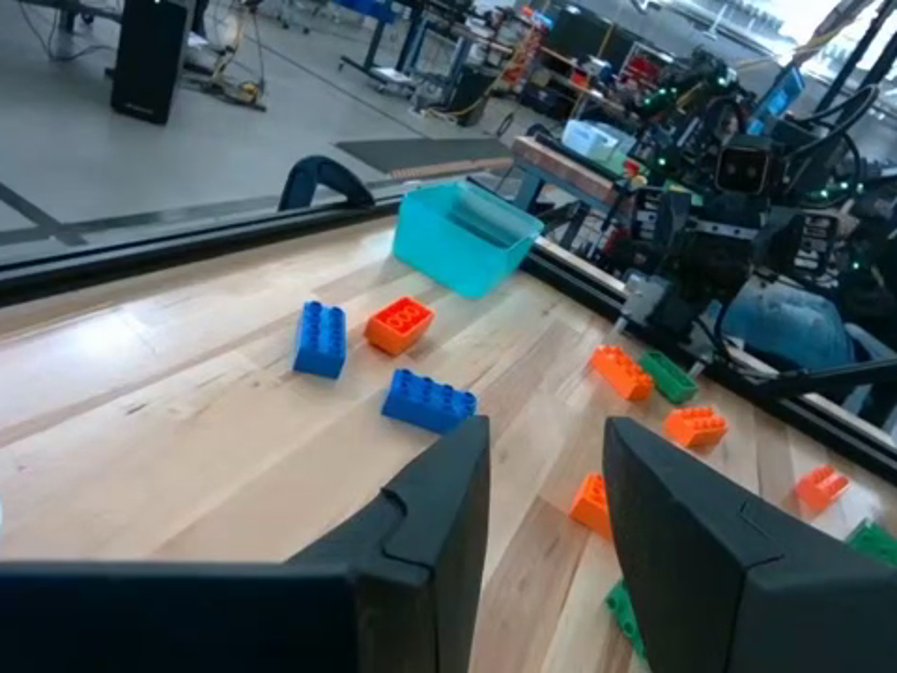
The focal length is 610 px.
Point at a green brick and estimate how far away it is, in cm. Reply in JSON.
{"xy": [677, 386], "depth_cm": 62.6}
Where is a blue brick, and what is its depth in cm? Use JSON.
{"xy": [425, 402], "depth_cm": 41.5}
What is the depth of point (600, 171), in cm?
180.4
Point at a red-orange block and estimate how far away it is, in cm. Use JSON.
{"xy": [632, 382], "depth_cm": 59.1}
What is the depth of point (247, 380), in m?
0.38
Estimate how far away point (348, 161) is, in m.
3.67
